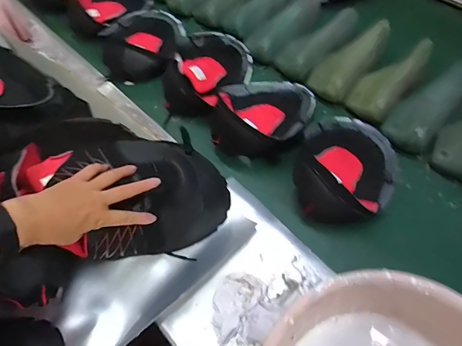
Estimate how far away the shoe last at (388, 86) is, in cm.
74.1
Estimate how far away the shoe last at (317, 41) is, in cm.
81.2
